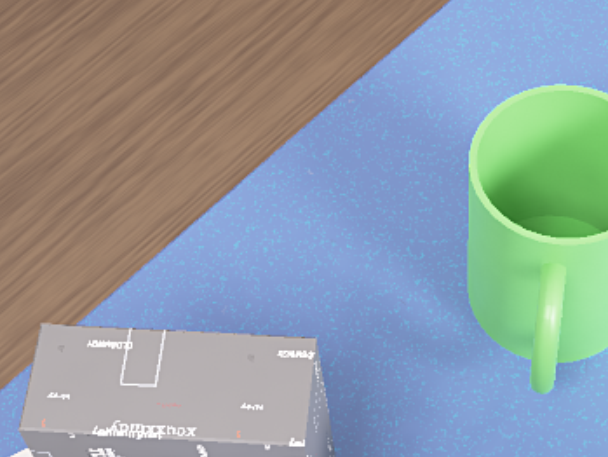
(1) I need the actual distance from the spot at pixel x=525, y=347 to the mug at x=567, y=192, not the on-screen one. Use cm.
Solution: 7.5 cm
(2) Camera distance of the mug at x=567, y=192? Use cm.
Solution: 71.6 cm
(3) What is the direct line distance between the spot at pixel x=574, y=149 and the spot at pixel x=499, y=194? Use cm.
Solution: 4.0 cm
